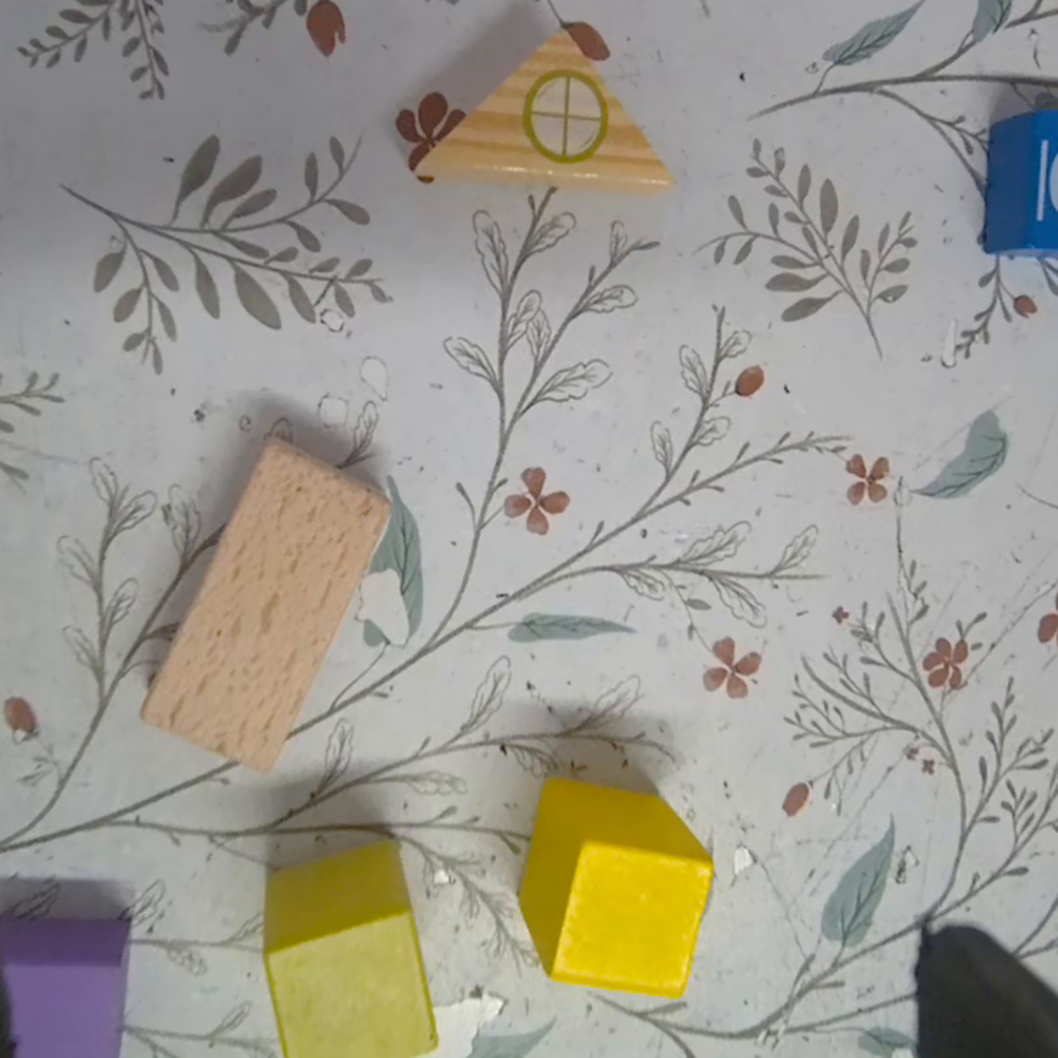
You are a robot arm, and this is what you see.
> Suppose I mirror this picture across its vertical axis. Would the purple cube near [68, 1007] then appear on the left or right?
right
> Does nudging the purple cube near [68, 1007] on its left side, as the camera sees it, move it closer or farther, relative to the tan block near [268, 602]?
closer
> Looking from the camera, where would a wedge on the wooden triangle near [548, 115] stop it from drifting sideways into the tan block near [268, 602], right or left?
left
